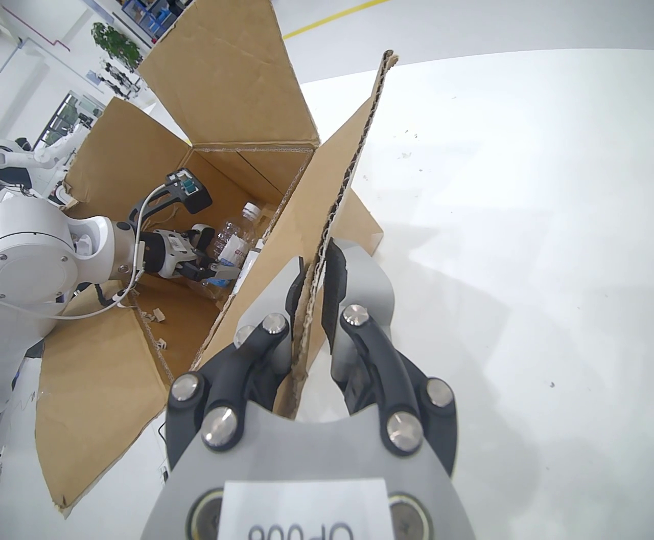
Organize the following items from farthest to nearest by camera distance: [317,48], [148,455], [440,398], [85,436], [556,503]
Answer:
[317,48]
[148,455]
[85,436]
[556,503]
[440,398]

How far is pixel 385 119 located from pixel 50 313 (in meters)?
0.520

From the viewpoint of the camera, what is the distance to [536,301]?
0.206 m

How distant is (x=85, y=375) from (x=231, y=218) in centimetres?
29.8

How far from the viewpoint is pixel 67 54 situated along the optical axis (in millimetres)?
4360

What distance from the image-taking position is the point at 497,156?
26.8 cm

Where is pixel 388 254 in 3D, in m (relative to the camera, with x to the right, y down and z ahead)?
(0.089, -0.010, 0.304)

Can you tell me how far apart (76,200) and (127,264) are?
4.66 inches

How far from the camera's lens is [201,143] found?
330mm

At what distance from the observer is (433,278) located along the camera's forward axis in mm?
264

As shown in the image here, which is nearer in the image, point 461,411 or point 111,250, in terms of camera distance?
point 461,411

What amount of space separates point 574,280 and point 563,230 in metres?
0.049

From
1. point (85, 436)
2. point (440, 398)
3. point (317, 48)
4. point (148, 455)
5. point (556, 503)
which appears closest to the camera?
point (440, 398)

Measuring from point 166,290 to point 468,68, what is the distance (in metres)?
0.568

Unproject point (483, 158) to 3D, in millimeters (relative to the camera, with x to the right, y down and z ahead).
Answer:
(199, -123, 277)

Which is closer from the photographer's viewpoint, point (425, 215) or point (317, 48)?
point (425, 215)

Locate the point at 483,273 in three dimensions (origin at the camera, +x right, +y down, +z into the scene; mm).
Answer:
(167, 11, 237)

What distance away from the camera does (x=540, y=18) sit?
95.8 centimetres

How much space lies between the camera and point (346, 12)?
1.973 metres

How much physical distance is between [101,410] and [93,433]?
0.060 ft

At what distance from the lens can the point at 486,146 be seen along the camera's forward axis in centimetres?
28.0

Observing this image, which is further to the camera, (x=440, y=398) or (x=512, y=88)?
(x=512, y=88)

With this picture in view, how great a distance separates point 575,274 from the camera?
195 millimetres
